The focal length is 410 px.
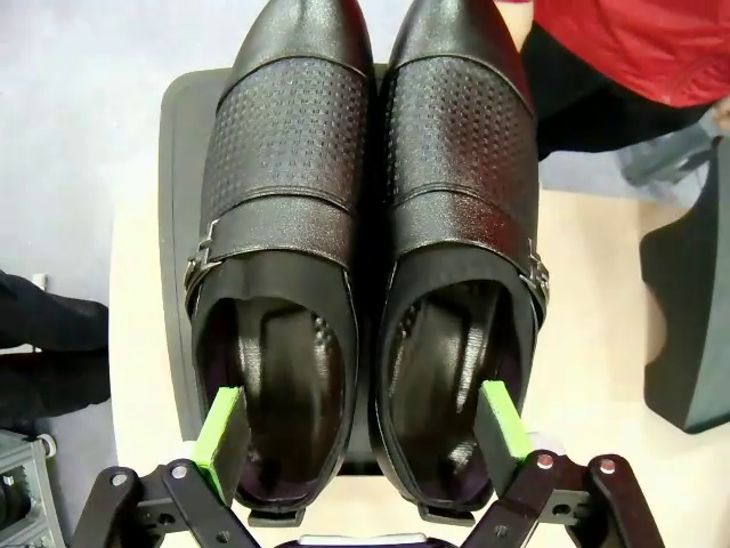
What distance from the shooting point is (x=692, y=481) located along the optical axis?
12.47 inches

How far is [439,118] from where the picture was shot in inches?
6.58

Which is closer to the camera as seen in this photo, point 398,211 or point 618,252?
point 398,211

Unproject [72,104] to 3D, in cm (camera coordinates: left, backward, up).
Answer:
(103.9, -111.8, 62.8)

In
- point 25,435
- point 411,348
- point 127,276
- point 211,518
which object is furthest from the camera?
point 25,435

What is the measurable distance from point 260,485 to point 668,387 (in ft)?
1.13

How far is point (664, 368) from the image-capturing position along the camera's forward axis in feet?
0.99

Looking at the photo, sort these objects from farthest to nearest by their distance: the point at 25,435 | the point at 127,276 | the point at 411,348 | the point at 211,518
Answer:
the point at 25,435, the point at 127,276, the point at 411,348, the point at 211,518

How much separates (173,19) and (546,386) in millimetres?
1539

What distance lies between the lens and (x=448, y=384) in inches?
6.58

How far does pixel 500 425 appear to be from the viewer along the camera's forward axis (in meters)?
0.11

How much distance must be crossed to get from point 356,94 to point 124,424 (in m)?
0.32

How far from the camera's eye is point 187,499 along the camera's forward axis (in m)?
0.08

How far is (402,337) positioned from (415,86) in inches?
4.44

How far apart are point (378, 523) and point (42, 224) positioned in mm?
1399

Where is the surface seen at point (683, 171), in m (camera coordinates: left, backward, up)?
(-1.148, -1.131, 0.390)

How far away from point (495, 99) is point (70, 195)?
1393 millimetres

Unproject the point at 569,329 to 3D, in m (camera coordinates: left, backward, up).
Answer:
(-0.178, -0.327, -0.042)

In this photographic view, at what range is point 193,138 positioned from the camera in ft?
0.70

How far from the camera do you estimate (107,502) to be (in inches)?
2.95

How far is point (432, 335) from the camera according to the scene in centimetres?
16.3
